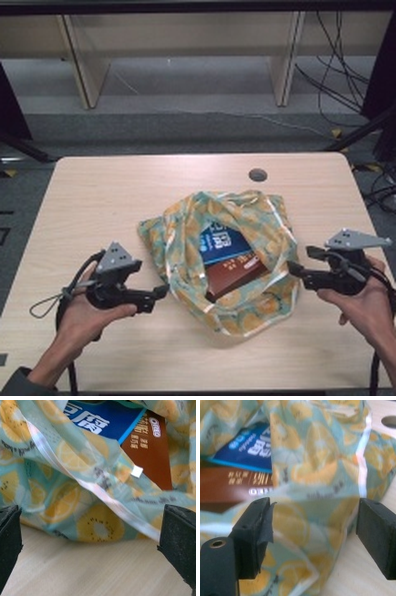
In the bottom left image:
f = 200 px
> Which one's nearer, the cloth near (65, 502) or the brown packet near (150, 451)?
the cloth
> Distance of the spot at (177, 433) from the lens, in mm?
roughly 273 millimetres
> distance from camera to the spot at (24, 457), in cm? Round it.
roughly 14 centimetres
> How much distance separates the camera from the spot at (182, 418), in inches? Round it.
roughly 10 inches
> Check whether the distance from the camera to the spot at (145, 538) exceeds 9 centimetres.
yes
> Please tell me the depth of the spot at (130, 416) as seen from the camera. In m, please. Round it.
roughly 0.25 metres
